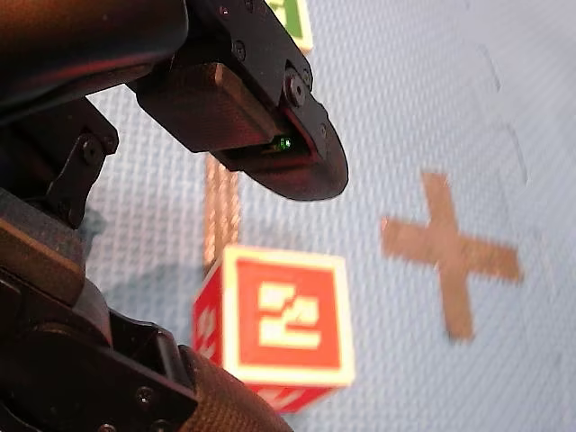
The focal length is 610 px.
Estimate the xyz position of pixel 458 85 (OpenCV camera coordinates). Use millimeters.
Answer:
(100, -77, 272)

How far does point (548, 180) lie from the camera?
0.878 ft

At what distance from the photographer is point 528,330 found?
216mm

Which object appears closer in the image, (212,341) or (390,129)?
(212,341)

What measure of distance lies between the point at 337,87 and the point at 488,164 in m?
0.078

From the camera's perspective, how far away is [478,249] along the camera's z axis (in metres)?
0.224

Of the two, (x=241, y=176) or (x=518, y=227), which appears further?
(x=518, y=227)

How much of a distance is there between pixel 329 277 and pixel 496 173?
5.55 inches

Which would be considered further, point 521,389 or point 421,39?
point 421,39

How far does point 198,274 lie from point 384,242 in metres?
0.069

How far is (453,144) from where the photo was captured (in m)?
0.248

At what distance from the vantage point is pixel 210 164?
19.5 cm

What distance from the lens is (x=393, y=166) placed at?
0.227 metres

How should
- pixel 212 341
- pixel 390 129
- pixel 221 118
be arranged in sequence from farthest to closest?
pixel 390 129, pixel 212 341, pixel 221 118

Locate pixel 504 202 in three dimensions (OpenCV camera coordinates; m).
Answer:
(0.111, -0.019, 0.246)

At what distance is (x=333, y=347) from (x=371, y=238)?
2.81 inches

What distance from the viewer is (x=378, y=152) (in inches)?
8.95

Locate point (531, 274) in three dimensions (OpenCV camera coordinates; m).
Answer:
(0.117, 0.012, 0.231)

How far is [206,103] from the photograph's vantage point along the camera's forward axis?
0.110m

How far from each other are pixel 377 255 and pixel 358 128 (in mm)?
55

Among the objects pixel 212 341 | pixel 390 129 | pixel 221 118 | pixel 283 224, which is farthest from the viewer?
pixel 390 129

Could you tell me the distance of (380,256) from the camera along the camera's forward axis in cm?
20.4

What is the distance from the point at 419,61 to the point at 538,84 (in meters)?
0.095
